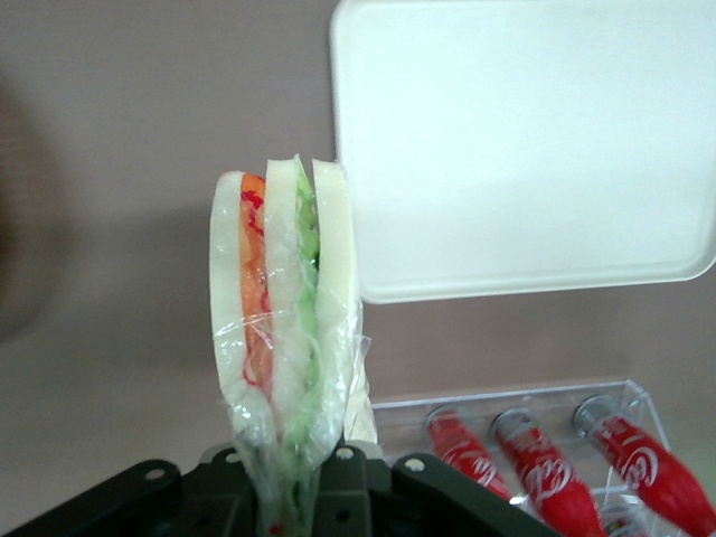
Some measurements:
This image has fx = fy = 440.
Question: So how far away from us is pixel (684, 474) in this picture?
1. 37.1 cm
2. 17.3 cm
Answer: 1

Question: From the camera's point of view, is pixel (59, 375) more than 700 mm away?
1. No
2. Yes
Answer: 1

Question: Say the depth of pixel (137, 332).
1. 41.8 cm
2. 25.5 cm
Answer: 1

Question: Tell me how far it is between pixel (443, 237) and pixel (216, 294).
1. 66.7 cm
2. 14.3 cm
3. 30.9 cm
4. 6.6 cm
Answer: 3

